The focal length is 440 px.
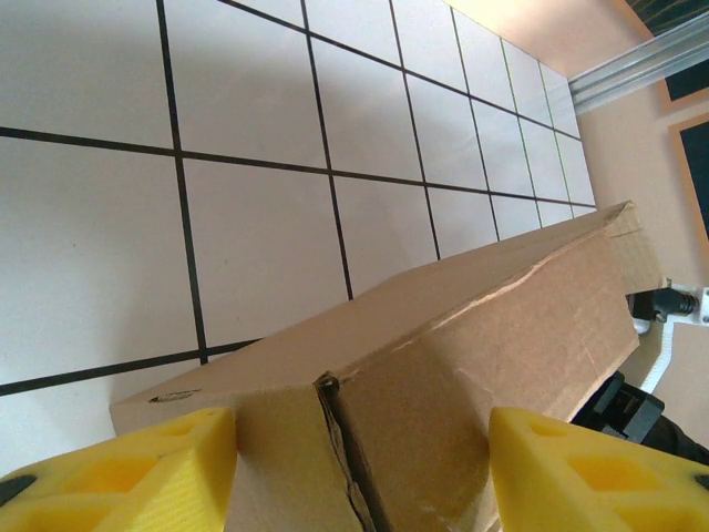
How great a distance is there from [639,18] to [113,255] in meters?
0.63

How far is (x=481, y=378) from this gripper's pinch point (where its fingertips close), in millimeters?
29

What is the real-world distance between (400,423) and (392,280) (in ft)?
0.67

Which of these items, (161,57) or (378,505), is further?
(161,57)

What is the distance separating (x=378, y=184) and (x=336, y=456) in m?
0.26

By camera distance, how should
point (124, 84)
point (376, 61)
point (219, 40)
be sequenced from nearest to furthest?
1. point (124, 84)
2. point (219, 40)
3. point (376, 61)

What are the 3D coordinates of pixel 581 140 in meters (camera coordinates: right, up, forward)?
(0.352, 0.197, 0.669)

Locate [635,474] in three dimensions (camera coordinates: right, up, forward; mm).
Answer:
(44, -32, 68)

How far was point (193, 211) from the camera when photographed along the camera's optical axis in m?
0.22

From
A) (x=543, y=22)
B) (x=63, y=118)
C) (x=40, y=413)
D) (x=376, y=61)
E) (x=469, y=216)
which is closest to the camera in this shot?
(x=40, y=413)

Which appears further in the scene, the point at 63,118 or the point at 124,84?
the point at 124,84

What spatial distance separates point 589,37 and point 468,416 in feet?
2.03

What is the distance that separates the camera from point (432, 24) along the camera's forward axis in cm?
41.0

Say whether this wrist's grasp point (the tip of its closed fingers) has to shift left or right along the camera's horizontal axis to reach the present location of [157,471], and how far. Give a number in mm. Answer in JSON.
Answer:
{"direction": "left", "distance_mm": 31}

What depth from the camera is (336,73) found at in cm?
30.9

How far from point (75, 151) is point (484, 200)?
0.33m

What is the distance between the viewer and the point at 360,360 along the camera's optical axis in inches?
3.11

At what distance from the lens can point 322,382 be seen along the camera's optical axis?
74mm

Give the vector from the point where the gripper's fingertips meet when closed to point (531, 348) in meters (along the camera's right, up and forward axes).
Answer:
(0.045, 0.013, 0.019)

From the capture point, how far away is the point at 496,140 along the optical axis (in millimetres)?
454

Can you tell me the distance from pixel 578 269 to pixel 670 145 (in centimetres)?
59.8

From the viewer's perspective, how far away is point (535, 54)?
0.56 metres

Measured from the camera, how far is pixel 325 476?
75 millimetres

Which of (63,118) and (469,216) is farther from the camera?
(469,216)

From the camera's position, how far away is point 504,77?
0.50 metres

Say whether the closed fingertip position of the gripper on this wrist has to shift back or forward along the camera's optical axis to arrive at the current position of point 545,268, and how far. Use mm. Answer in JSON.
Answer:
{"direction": "forward", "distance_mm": 35}

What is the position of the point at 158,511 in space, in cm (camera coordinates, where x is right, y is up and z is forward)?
(-2.7, -3.3, 6.0)
